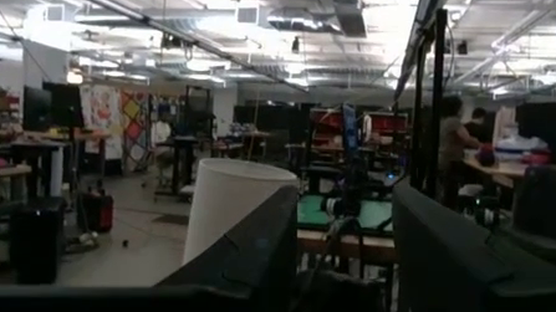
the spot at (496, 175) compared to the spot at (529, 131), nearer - The spot at (496, 175)
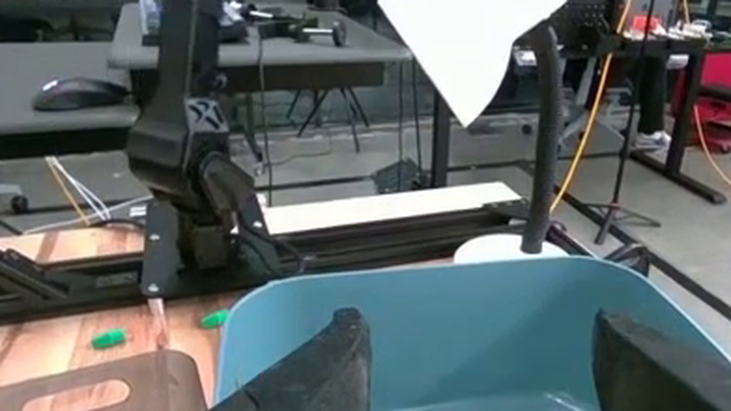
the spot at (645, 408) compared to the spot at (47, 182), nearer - The spot at (645, 408)
